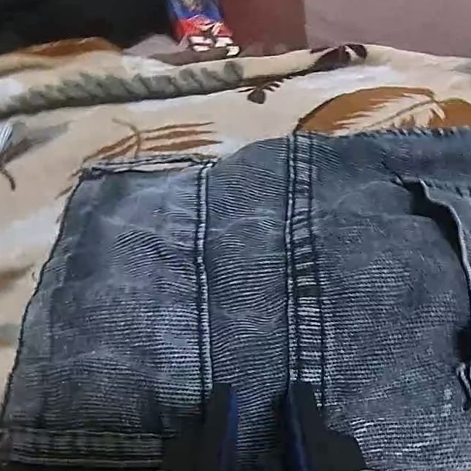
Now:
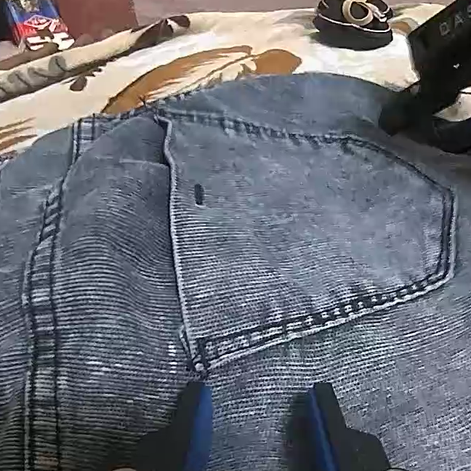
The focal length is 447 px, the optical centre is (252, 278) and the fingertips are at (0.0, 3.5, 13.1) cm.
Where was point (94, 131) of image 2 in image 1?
[312, 153]
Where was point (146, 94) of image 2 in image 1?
[338, 122]
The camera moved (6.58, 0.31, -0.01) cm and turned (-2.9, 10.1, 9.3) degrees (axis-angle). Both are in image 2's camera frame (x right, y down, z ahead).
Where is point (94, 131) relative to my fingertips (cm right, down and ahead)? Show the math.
Same point in image 1: (312, 153)
Lens distortion: too large to triangulate
Depth by eye ≈ 19.5 cm
Right of the camera ≈ -7.5 cm
Down from the camera ≈ -7.0 cm
Offset = (right, down, depth) - fingertips = (-7.5, -7.0, 19.5) - (0.0, 3.5, 13.1) = (-7.5, -10.5, 6.4) cm
Between the fingers? no
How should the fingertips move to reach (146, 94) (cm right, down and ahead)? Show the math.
Same point in image 1: (338, 122)
Lens distortion: too large to triangulate
Depth by eye ≈ 30.1 cm
Right of the camera ≈ -7.8 cm
Down from the camera ≈ -13.4 cm
Offset = (right, down, depth) - fingertips = (-7.8, -13.4, 30.1) - (0.0, 3.5, 13.1) = (-7.8, -16.9, 17.0) cm
Between the fingers? no
